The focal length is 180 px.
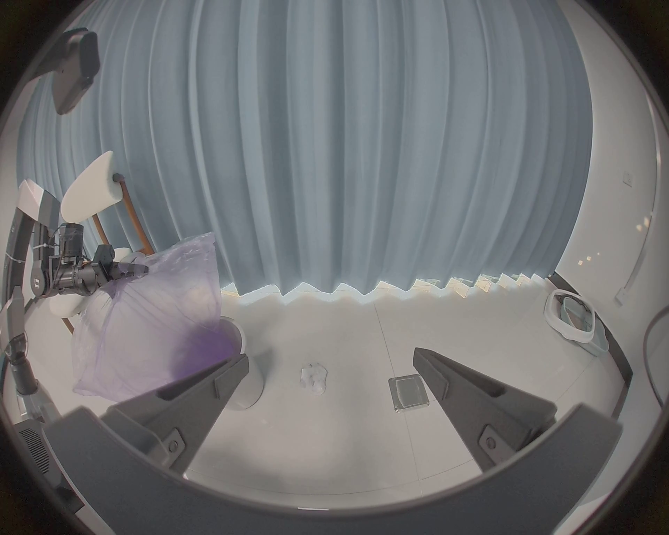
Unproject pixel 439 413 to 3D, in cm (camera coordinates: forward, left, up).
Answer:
(42.1, -33.1, -45.8)

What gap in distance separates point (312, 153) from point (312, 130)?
0.078 meters

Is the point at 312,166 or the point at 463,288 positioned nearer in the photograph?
the point at 312,166

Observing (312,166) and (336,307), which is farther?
(336,307)

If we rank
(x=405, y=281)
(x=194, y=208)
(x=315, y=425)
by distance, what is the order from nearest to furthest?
(x=315, y=425), (x=194, y=208), (x=405, y=281)

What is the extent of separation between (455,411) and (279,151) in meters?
0.715

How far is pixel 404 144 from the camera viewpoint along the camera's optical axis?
53.1cm

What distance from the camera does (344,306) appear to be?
2.724ft

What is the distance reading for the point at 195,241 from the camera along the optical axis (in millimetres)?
295

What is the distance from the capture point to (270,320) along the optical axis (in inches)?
30.01

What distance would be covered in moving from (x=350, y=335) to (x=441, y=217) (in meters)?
0.612

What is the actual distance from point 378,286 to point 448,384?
87.1cm

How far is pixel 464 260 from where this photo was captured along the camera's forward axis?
768 millimetres

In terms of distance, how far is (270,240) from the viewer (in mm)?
678

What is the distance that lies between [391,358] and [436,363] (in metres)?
0.623

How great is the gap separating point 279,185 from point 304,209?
0.130 meters

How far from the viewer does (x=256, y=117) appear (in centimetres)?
42.5

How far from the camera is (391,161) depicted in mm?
545

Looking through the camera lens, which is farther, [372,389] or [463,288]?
[463,288]

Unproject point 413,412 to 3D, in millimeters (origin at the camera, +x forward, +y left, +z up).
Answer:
(441, -246, -446)

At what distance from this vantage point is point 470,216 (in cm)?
62.7

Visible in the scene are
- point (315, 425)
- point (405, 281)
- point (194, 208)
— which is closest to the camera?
point (315, 425)

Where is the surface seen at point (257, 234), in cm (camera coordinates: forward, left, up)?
(74.3, 33.2, 14.7)
